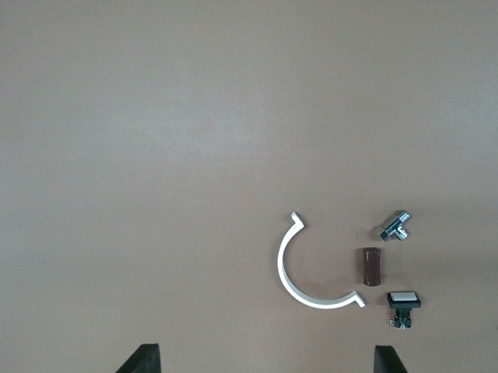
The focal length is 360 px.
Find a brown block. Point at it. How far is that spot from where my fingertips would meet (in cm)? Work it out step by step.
Where the fingertips would meet: pixel (267, 366), depth ≈ 16.4 cm
Brown block: pixel (371, 266), depth ≈ 61.2 cm
Forward = object depth - fingertip depth = 61.2 - 16.4 = 44.8 cm
Right of the fingertips ≈ 14.8 cm
Down from the fingertips ≈ 0.1 cm
Total distance = √(forward² + right² + down²) = √(44.8² + 14.8² + 0.1²) = 47.2 cm
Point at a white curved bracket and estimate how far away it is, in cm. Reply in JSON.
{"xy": [293, 290], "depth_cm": 63.0}
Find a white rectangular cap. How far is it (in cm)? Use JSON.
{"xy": [403, 304], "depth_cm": 61.2}
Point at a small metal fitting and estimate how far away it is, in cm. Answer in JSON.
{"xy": [394, 227], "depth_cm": 60.3}
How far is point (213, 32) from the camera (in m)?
0.580
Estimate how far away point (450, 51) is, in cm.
56.2
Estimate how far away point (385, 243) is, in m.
0.625
